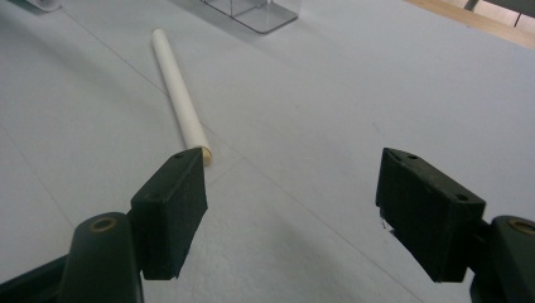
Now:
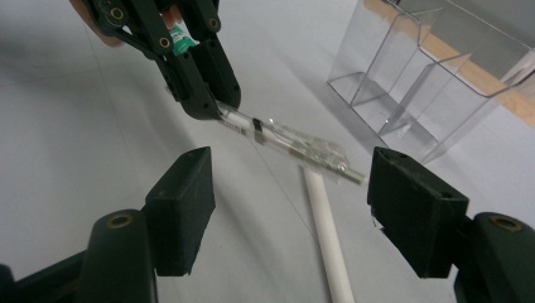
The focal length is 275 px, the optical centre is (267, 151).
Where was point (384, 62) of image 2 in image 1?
out of view
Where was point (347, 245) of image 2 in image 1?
[201, 95]
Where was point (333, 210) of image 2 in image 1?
[188, 74]
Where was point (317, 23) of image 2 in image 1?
out of view
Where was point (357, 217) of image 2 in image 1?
[212, 75]
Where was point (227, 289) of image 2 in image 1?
[80, 147]
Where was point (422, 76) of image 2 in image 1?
out of view
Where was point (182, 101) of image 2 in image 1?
out of view
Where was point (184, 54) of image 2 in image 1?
moved
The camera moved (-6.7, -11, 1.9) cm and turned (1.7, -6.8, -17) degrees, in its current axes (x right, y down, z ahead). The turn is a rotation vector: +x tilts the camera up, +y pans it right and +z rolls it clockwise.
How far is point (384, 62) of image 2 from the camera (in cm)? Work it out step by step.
Same point in image 1: out of view, so can't triangulate
Estimated depth ≈ 22.3 cm
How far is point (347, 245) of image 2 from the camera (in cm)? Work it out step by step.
Same point in image 1: (201, 95)
Lens distortion: small
Corrected for the turn = (201, 95) rotated by (-1.7, 6.8, 17) degrees = (252, 93)
Shift in y = 93 - 245 = -152 px
Pixels from centre = 93 - 151 = -58 px
Depth = (focal length × move down - pixels from centre × move ahead) / shift = (275 × (-11) - (-58) × 1.9) / (-152) = (-3025 - (-110.2)) / (-152) = -2914.8 / (-152) = 19.2 cm
